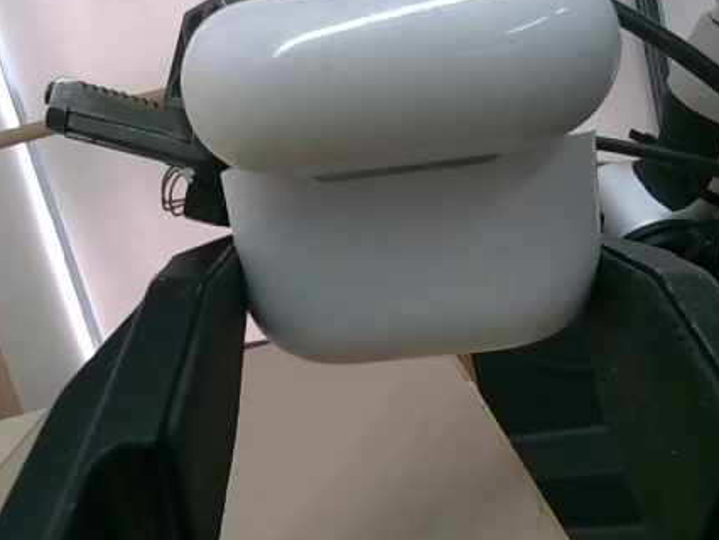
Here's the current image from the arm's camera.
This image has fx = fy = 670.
- the depth at the spot at pixel (x=466, y=319)? (in centimetres)
- Approximately 9.1 centimetres.
- what's the real distance the spot at pixel (x=466, y=319) to the spot at pixel (x=446, y=75)
(in centimetres)
- Approximately 3.5 centimetres.
- From this vantage point, how far off is the spot at pixel (x=422, y=196)? (in centimetres)
- Approximately 8.6 centimetres.
- Estimate the camera's range to the spot at pixel (x=216, y=525). (in centimetres)
- Approximately 7.8 centimetres.
